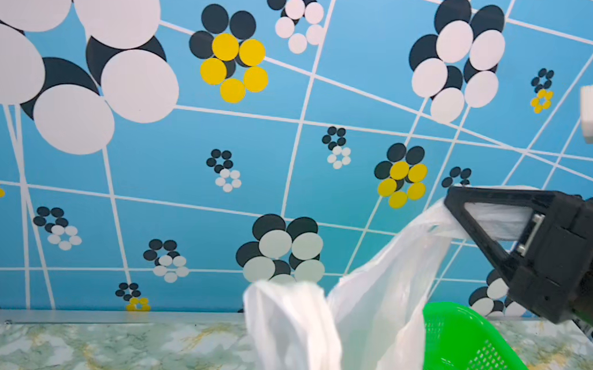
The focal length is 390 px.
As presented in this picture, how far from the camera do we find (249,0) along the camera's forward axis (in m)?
0.459

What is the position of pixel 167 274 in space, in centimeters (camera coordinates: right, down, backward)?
(-20.8, 13.4, -64.6)

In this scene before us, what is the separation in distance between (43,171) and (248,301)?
20.83 inches

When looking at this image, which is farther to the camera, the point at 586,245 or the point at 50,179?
the point at 50,179

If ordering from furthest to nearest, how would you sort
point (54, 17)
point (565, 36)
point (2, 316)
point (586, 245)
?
1. point (2, 316)
2. point (565, 36)
3. point (54, 17)
4. point (586, 245)

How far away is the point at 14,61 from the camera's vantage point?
0.442 meters

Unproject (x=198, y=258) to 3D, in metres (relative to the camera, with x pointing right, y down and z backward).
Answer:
(-0.157, 0.109, -0.641)

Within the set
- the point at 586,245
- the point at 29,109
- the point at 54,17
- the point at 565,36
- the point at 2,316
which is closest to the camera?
the point at 586,245

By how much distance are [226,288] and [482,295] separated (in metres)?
0.531

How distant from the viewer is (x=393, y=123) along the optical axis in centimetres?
58.5

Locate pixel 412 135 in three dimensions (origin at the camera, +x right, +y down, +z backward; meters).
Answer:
(0.184, -0.075, -0.602)

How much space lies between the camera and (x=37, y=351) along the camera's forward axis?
0.555m

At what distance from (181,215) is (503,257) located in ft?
1.500

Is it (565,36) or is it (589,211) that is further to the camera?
(565,36)

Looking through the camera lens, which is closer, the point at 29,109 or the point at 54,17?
the point at 54,17

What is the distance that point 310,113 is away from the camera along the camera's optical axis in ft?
1.804

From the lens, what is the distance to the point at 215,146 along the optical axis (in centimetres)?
54.8

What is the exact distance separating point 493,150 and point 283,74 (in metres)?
0.381

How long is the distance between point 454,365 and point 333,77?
51.4 cm

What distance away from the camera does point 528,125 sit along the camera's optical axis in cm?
63.0

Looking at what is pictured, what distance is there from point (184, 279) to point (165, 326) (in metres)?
0.073

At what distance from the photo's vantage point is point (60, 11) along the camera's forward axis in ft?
1.395

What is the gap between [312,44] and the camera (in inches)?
19.70
